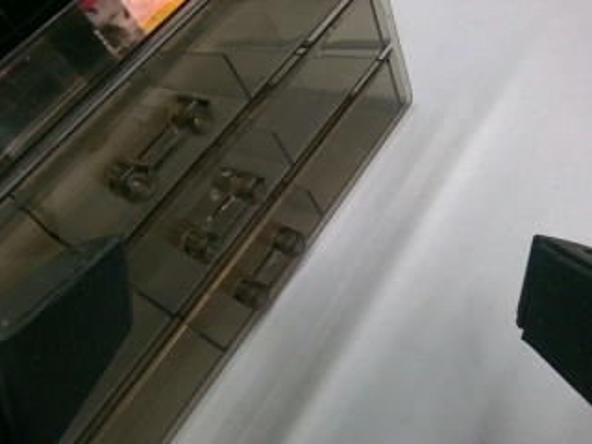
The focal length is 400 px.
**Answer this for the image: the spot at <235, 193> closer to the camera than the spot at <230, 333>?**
yes

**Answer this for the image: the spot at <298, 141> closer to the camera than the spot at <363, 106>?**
yes

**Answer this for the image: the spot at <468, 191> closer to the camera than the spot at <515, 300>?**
no

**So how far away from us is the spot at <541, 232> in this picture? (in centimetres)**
Measured from the camera, the spot at <541, 232> is 14.8 cm away.

